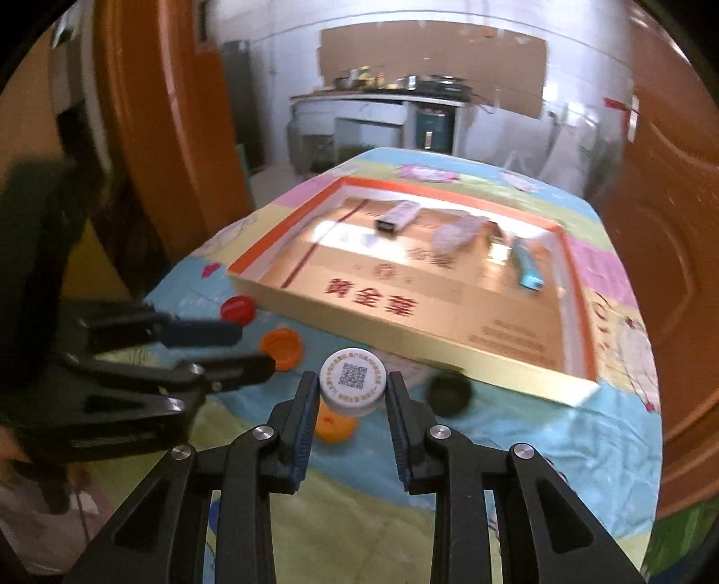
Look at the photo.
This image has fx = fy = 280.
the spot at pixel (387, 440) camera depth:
0.149 meters
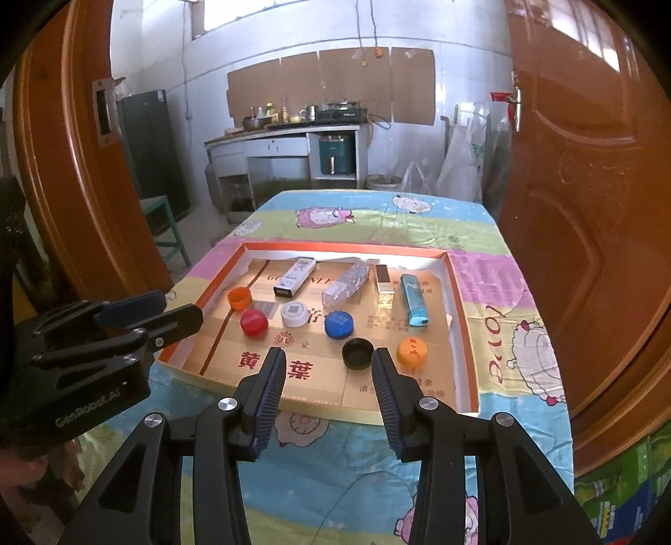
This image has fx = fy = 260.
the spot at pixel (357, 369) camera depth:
0.230 meters
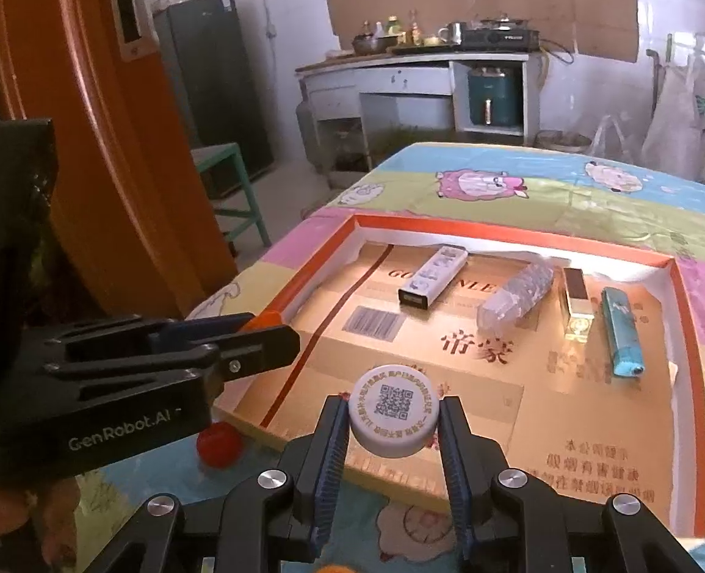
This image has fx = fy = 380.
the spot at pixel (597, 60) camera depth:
1.321 meters
